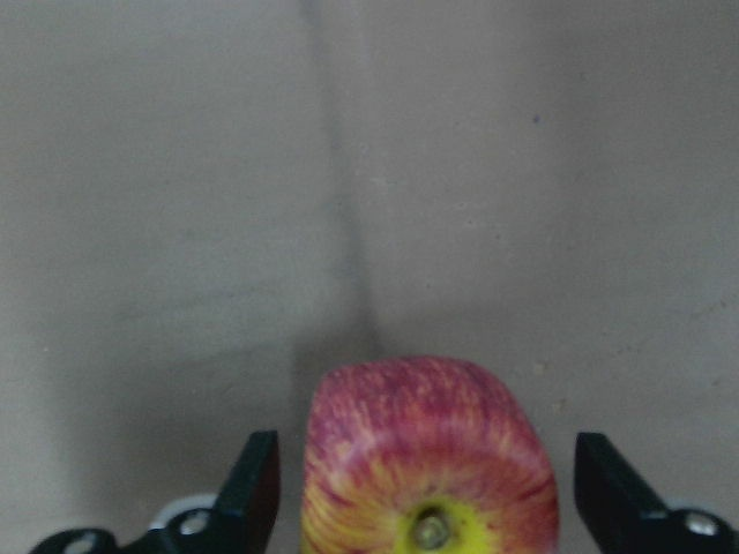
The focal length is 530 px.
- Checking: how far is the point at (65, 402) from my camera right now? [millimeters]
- Close to 171 mm.
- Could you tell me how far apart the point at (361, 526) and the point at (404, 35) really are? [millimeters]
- ~134 mm
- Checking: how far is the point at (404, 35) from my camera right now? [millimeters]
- Its depth is about 160 mm.
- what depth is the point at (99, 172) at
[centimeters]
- Maybe 16.5 cm.
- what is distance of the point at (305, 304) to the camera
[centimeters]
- Somewhere near 16.6 cm.
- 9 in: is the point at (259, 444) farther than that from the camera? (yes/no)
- No.
